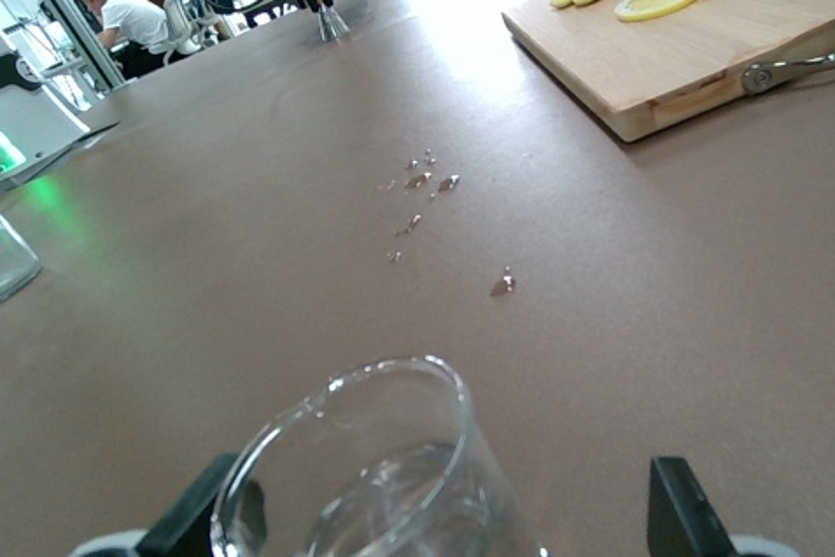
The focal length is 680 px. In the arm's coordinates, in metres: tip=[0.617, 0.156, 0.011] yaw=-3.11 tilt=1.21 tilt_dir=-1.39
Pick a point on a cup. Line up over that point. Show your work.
Cup: pixel (385, 512)
Going straight down, the gripper lands at: (458, 472)
Offset right in the image ≈ -0.014 m
Offset up in the image ≈ -0.013 m
Image right, in the arm's axes = (cos(yaw), sin(yaw)) = (cos(-3.11), sin(-3.11)) = (-1.000, -0.032)
Image up, in the arm's axes = (-sin(yaw), cos(yaw)) = (0.032, -1.000)
Move = offset right * image right + offset up * image up = -0.014 * (-1.000, -0.032) + (-0.013) * (0.032, -1.000) = (0.014, 0.013) m
New position = tip + move = (0.617, 0.156) + (0.014, 0.013) = (0.631, 0.169) m
Length of the move = sqrt(0.014^2 + 0.013^2) = 0.019 m
Lined up already (within 0.02 m)? 0.019 < 0.02, so yes
